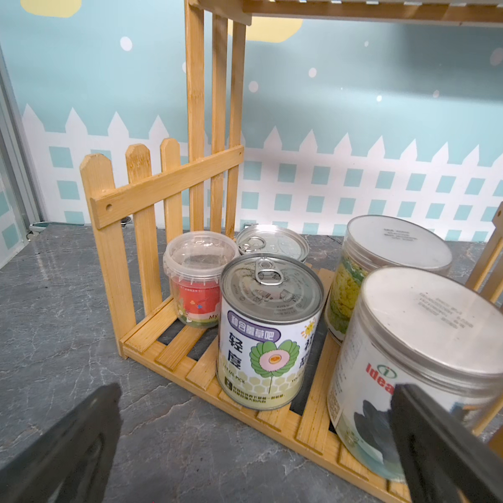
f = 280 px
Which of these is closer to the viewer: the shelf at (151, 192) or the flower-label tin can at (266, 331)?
The nearer one is the flower-label tin can.

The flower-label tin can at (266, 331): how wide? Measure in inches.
That'd be about 2.5 in.

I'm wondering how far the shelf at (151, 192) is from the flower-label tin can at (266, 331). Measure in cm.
That's roughly 13.7 cm.

